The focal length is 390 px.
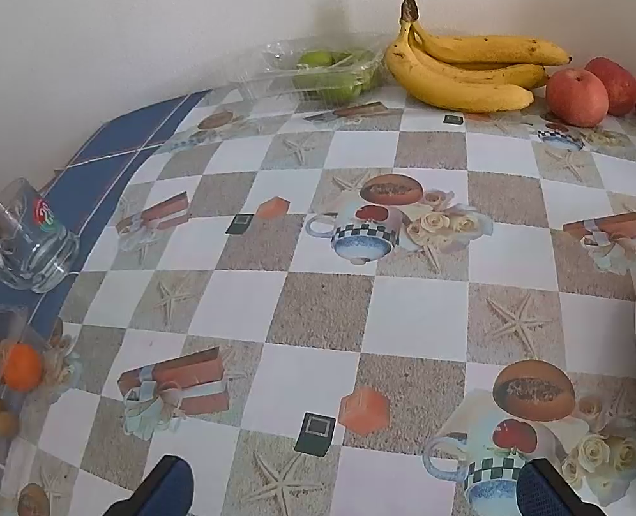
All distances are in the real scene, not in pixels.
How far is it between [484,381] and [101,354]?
0.979 ft

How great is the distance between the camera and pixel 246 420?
0.23 m

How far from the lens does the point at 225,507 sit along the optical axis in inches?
7.62

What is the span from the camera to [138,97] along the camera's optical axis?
63.9 cm

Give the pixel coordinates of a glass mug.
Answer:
(29, 240)

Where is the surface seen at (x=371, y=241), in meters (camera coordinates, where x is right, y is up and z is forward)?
(0.041, 0.013, 0.300)

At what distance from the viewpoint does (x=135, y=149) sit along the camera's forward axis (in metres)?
0.53

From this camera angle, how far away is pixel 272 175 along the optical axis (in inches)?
15.02

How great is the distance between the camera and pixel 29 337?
0.28 meters

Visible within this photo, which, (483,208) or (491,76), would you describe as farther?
(491,76)

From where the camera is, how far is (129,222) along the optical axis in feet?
1.31

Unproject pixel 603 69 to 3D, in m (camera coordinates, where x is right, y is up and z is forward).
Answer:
(0.329, 0.256, 0.345)

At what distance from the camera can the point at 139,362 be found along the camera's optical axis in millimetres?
277

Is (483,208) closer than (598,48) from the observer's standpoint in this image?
Yes

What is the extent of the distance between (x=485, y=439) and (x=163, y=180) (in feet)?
1.35

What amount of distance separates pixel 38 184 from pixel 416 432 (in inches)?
43.17

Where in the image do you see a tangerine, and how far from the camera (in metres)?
[22, 367], 0.270 metres

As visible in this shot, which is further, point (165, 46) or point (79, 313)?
point (165, 46)

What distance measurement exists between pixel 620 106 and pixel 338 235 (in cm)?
38.9
